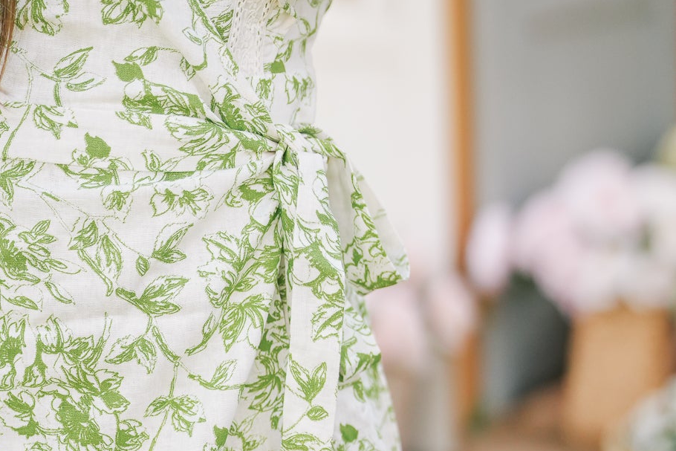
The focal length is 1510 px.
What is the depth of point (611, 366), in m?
3.682
